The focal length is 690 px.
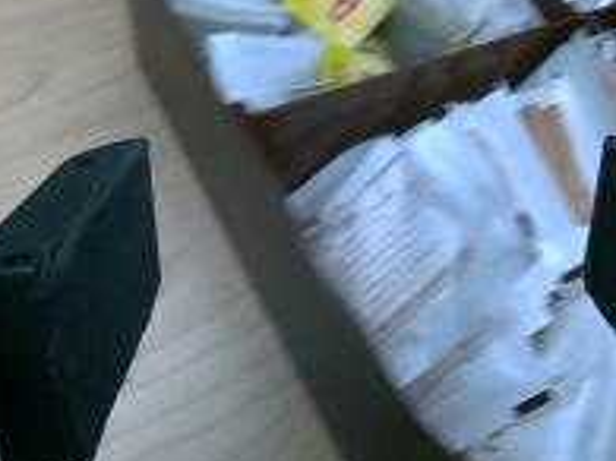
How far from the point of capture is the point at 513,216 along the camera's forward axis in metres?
0.184

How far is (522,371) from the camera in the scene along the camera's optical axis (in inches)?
6.43

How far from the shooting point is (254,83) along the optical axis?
20.2cm

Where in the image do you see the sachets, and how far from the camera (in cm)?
[450, 282], 17.5 cm

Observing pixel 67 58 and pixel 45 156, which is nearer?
pixel 45 156

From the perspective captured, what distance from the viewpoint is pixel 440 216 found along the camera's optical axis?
0.606ft

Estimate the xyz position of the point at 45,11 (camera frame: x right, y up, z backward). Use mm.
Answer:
(-107, 90, -280)

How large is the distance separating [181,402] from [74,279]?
4.83 inches

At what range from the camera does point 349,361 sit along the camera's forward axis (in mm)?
149

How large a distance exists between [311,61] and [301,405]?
102 mm

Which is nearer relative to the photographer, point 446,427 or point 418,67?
point 446,427

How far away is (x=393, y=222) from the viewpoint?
188mm

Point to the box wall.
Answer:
(292, 298)

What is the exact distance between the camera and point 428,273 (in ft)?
0.583

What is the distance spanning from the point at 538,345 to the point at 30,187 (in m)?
0.166

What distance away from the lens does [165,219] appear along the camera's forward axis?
0.225 metres

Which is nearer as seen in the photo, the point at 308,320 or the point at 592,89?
the point at 308,320

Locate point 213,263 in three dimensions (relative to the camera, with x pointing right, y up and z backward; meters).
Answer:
(-0.029, -0.010, -0.216)

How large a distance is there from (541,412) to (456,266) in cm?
4.1
